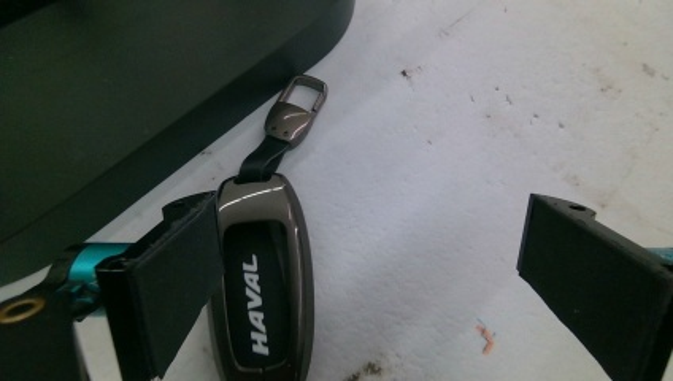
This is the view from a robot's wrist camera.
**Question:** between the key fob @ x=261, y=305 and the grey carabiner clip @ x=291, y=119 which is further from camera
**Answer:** The grey carabiner clip is farther.

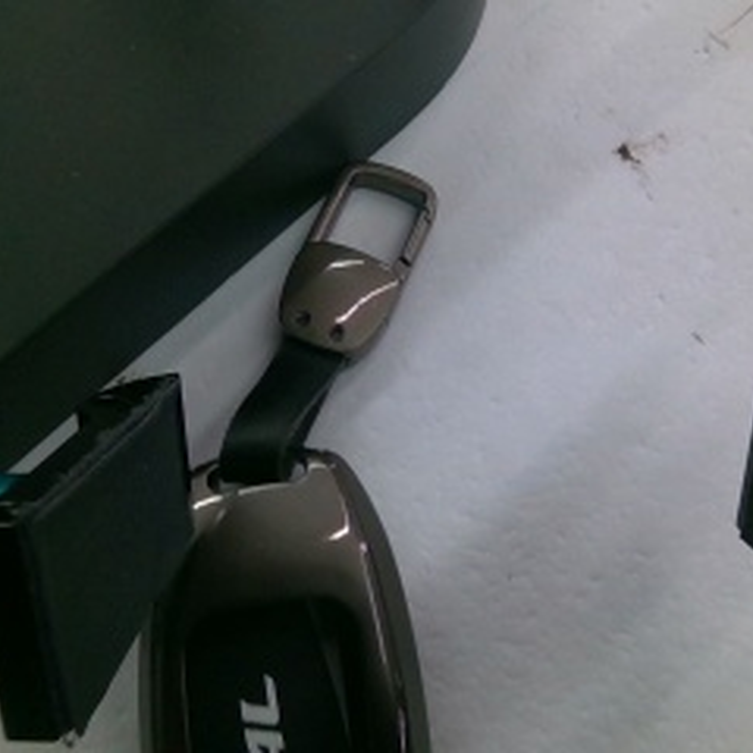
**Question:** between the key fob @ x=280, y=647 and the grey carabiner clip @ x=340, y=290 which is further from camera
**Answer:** The grey carabiner clip is farther.

